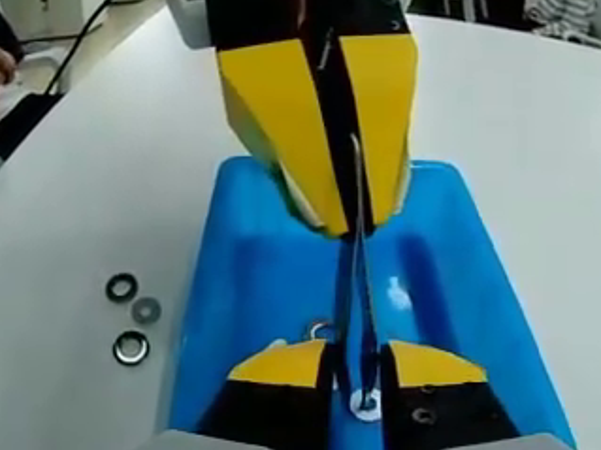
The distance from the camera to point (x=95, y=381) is 160 mm.
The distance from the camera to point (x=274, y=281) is 208 mm.
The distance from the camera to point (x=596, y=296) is 193 mm.
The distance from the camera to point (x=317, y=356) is 103 mm.
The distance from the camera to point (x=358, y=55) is 91 mm.
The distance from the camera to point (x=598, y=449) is 127 mm.
